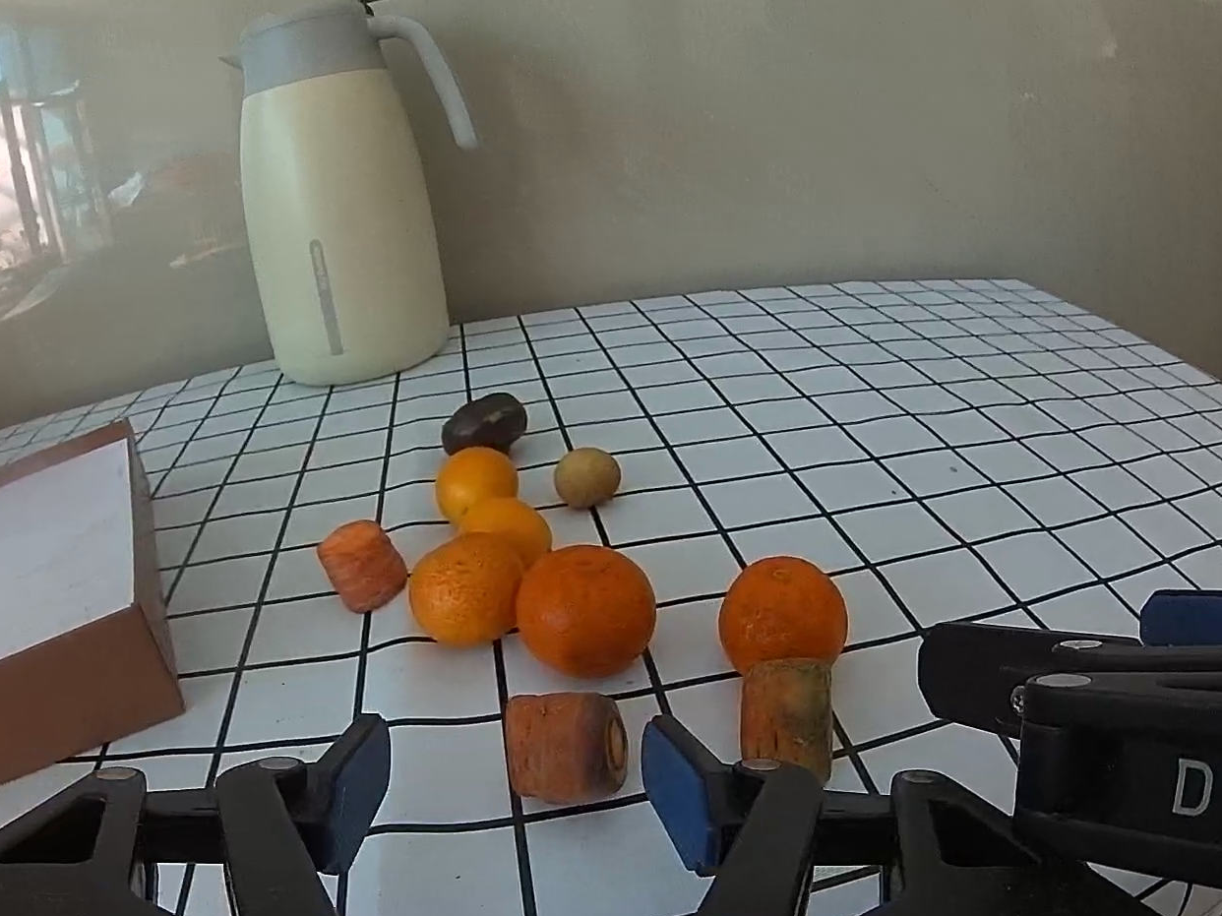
Q: In top-left-origin pixel coordinates, would checking whether the y of the dark fruit seen at x=484, y=421 exceeds the y of the cream thermos jug seen at x=345, y=208 return true?
A: yes
Q: If a scanner bar swept this photo starting at its right side, which would it pass over later, the small brownish fruit seen at x=585, y=477 or the cream thermos jug seen at x=345, y=208?
A: the cream thermos jug
Q: Knock the cream thermos jug seen at x=345, y=208 into the small brownish fruit seen at x=585, y=477: which way does the small brownish fruit seen at x=585, y=477 go on camera, right or left?
A: right
